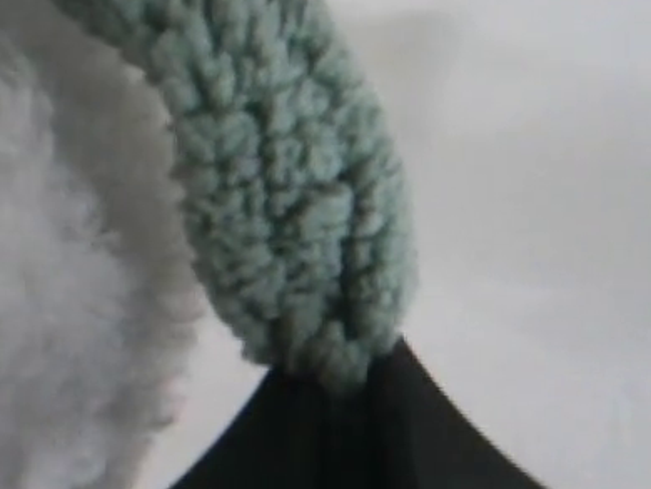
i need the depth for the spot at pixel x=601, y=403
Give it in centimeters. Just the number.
38.7

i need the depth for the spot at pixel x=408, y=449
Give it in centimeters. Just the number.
8.4

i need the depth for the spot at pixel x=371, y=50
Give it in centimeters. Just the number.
42.7

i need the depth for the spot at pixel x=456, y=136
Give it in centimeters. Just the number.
41.1

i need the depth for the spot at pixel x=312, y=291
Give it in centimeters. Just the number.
10.8

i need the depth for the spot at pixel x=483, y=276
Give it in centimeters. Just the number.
40.7

